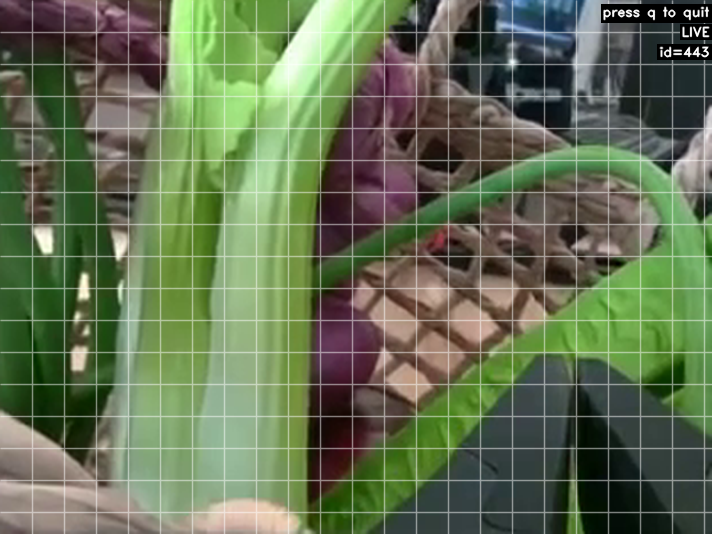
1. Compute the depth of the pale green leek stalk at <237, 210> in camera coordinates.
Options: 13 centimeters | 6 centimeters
13 centimeters
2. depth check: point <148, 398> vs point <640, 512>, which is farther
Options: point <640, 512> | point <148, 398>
point <148, 398>
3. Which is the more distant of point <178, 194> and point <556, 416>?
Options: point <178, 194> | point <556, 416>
point <178, 194>
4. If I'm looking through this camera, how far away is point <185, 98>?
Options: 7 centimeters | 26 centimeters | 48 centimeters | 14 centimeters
14 centimeters
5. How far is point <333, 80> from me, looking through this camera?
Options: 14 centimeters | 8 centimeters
14 centimeters
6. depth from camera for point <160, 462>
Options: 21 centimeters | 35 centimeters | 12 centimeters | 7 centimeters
12 centimeters
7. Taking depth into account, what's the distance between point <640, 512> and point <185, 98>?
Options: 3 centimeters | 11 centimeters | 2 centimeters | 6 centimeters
11 centimeters
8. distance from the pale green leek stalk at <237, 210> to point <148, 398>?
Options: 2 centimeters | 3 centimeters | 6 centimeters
3 centimeters
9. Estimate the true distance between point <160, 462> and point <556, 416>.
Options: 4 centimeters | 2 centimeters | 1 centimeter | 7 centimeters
7 centimeters
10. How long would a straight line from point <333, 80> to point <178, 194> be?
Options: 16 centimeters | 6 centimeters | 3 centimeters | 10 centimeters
3 centimeters
